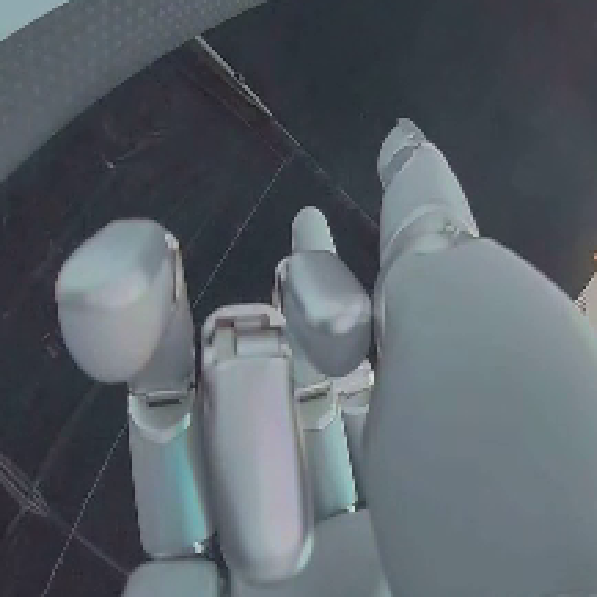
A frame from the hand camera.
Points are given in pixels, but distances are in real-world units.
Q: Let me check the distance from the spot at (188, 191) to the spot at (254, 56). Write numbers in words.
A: thirty-five centimetres
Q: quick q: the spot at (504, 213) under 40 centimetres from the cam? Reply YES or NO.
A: NO
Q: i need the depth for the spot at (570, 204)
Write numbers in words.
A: ninety-one centimetres
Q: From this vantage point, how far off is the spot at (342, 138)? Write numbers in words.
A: ninety-nine centimetres
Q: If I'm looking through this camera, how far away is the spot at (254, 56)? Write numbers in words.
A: ninety-five centimetres
